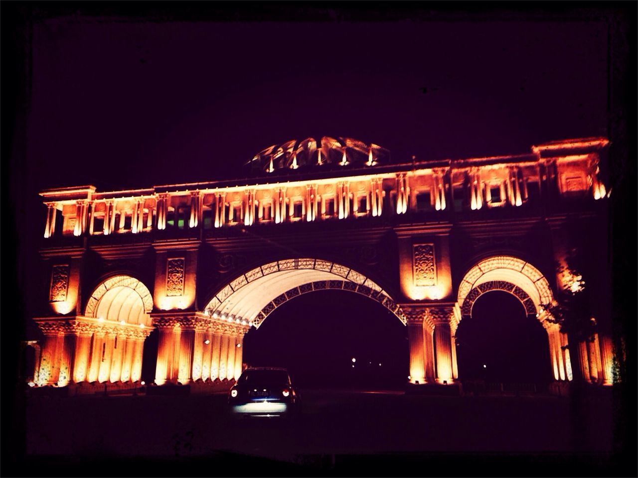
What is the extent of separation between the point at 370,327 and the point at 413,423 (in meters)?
30.9

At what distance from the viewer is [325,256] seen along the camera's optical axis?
103ft

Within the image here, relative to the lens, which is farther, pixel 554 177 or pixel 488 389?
pixel 488 389

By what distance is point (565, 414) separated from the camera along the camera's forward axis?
57.8 feet

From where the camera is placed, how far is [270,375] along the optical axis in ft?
57.2

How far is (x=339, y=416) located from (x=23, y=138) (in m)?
12.4

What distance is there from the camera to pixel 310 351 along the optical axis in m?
48.3

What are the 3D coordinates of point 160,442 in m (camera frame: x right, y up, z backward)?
(-3.69, -4.75, -12.74)

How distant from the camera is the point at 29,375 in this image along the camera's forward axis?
59.1 feet

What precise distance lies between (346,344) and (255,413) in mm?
32492

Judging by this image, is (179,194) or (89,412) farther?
(179,194)

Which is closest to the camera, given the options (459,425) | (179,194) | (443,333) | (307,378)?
(459,425)

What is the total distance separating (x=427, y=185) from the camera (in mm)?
31391

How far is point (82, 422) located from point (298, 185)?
19464 mm

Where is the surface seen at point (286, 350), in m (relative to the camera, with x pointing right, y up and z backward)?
(-2.82, -9.80, -47.97)

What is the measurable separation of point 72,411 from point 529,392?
25.1 metres

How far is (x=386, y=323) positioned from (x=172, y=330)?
2025 centimetres

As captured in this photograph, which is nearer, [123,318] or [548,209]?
[548,209]

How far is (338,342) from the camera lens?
47.8m

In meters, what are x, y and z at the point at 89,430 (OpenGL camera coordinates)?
(-6.34, -5.31, -15.13)

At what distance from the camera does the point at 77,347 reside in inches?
1325

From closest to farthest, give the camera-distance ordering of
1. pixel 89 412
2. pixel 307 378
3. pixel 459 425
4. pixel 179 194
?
pixel 459 425
pixel 89 412
pixel 179 194
pixel 307 378

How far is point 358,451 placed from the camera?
11.4m
